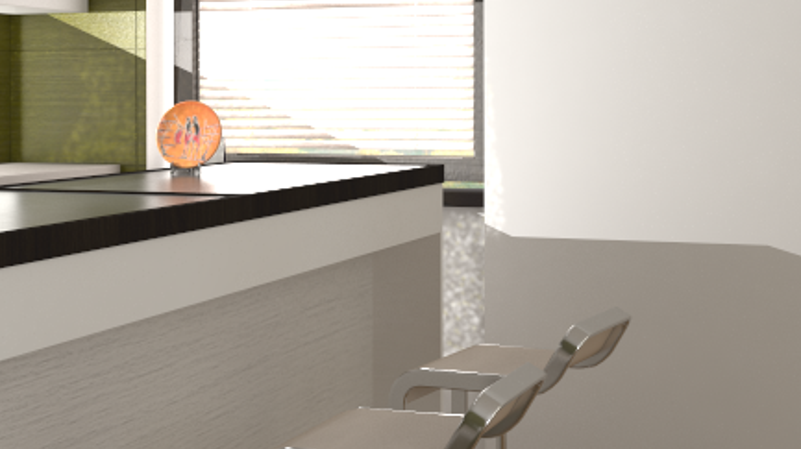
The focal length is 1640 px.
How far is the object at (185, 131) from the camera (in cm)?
432.9
